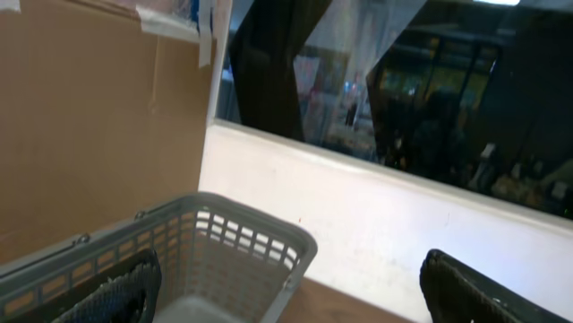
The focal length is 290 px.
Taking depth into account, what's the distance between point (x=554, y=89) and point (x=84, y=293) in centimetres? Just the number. 86.8
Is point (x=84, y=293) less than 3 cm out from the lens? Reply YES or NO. NO.
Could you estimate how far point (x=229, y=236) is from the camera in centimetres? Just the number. 61.6
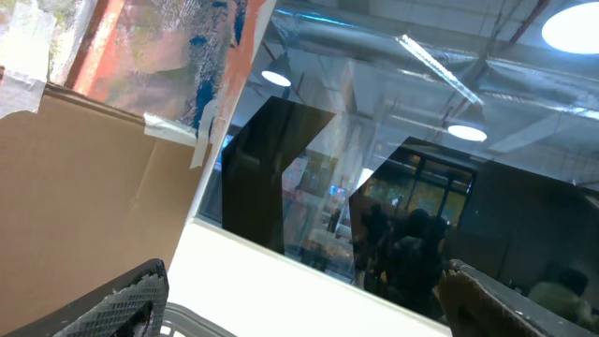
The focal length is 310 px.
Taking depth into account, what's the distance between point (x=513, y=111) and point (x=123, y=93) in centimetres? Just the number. 90.3
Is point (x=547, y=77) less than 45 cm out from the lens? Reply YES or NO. NO.
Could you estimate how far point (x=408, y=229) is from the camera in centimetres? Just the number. 78.9
